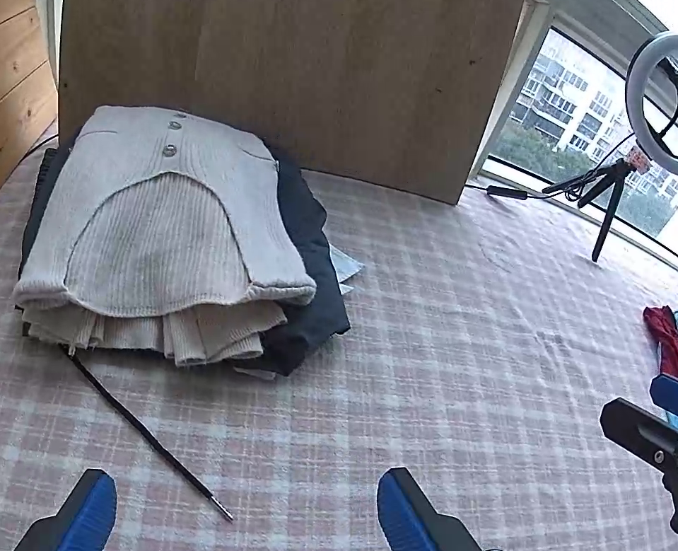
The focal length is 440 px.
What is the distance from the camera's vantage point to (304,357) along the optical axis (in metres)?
0.31

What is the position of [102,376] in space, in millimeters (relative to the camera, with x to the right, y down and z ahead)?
(-170, 69, 273)

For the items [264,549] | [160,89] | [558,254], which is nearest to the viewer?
[264,549]

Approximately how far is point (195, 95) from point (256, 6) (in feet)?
0.43

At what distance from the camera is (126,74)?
1.404 feet

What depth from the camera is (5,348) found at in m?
0.26

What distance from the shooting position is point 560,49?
59.0 cm

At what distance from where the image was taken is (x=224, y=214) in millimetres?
304

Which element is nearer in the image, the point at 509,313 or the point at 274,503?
the point at 274,503

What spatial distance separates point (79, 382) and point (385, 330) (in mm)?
262

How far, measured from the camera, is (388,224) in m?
0.52

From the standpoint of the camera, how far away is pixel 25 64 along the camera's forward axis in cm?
38.7

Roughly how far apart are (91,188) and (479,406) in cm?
37.1

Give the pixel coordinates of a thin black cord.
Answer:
(148, 437)

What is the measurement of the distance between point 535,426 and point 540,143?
0.56m

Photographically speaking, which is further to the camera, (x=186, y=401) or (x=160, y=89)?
(x=160, y=89)

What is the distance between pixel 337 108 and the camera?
19.97 inches

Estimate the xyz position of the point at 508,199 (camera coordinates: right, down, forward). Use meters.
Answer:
(0.293, -0.138, 0.701)
